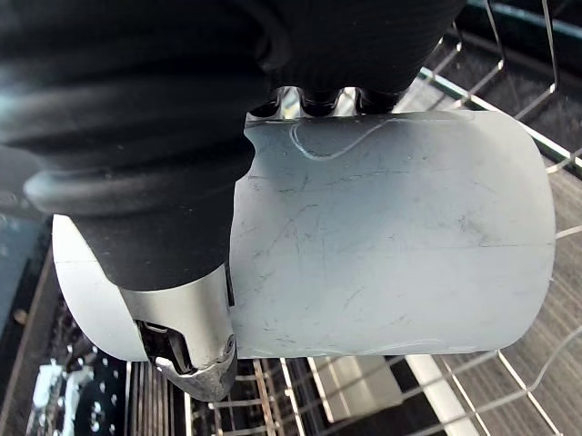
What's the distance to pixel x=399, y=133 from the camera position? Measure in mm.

Maybe 90 millimeters.

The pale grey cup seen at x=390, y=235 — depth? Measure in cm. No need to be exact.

8 centimeters from the camera.

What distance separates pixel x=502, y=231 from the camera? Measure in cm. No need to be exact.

About 8 centimeters.

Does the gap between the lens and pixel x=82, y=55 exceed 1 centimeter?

yes

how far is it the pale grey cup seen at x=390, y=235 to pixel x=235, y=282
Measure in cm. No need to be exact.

~5 centimeters

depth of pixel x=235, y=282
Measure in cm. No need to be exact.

It's roughly 9 centimeters from the lens.

